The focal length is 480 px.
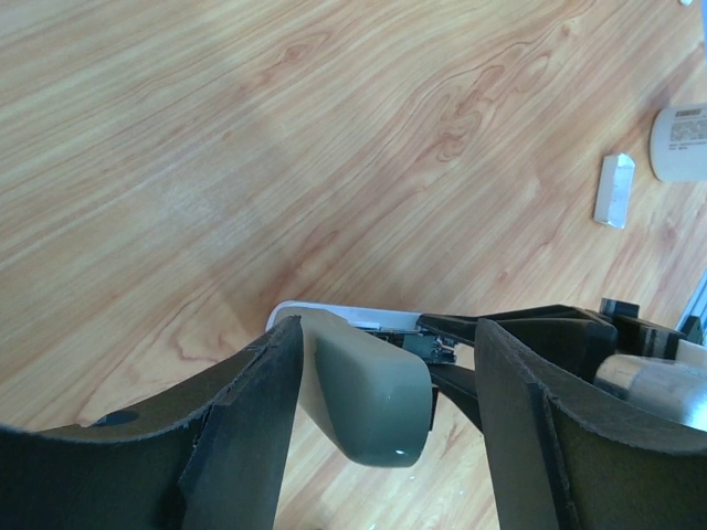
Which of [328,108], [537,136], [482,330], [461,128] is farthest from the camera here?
[537,136]

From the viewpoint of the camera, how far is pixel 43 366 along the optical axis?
17.0 cm

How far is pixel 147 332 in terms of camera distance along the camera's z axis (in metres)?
0.19

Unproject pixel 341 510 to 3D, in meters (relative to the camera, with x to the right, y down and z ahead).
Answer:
(-0.006, 0.132, 0.255)

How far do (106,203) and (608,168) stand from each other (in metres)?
0.36

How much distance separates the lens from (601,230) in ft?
1.29

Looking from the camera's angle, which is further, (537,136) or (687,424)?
(537,136)

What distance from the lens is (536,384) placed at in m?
0.09

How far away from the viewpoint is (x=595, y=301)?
39.8 centimetres

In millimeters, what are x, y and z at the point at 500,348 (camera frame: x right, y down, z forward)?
(36, 20, 112)

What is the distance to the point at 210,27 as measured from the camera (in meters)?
0.19

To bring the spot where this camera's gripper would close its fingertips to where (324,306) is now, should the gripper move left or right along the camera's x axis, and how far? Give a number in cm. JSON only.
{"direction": "left", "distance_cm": 2.4}

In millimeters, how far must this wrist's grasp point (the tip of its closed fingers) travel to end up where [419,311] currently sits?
127

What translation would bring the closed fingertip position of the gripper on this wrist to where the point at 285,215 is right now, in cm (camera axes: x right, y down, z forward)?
(-4.1, -4.1, 6.8)

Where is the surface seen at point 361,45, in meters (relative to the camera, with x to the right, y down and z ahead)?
(0.004, -0.106, 0.231)

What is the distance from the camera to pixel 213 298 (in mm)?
202

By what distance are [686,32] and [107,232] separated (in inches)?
21.82

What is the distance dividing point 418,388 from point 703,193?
58.3 cm

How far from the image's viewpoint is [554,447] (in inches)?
2.96

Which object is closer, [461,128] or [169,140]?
[169,140]

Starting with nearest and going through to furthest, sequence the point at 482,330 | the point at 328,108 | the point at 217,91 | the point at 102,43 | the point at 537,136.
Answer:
1. the point at 482,330
2. the point at 102,43
3. the point at 217,91
4. the point at 328,108
5. the point at 537,136

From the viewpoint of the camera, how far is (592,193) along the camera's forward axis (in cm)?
37.5

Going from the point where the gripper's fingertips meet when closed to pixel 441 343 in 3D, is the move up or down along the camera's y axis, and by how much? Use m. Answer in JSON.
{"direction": "down", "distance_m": 0.022}

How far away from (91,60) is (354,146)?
0.365 ft

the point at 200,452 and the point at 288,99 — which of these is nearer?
the point at 200,452

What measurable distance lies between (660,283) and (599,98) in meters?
0.23

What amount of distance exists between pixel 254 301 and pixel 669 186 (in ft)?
1.51
